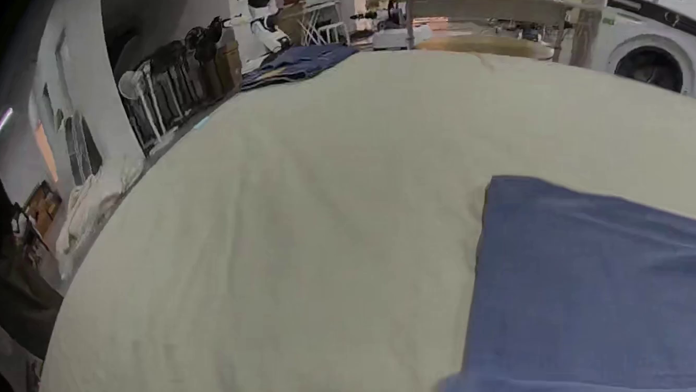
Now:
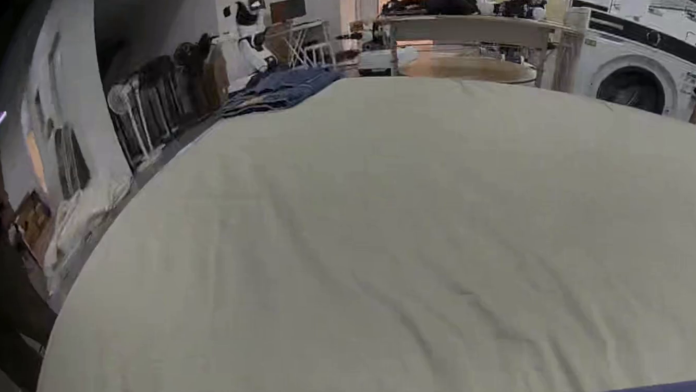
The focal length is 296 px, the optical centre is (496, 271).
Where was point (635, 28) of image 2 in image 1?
[653, 8]
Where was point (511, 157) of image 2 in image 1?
[530, 123]
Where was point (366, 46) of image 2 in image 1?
[381, 25]
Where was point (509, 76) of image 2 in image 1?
[527, 53]
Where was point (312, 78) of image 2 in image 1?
[330, 51]
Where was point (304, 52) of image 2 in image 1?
[317, 33]
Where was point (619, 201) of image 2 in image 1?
[636, 167]
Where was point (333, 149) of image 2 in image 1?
[354, 114]
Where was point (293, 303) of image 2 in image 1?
[314, 251]
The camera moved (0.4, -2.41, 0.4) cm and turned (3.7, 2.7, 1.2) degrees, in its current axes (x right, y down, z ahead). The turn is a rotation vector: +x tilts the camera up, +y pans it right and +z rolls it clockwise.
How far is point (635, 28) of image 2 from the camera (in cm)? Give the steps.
In image 1: (653, 8)
Lens distortion: too large to triangulate
Depth ~ 87.5 cm
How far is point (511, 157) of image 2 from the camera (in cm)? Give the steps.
In image 1: (530, 123)
Lens distortion: too large to triangulate
Depth ~ 37.4 cm
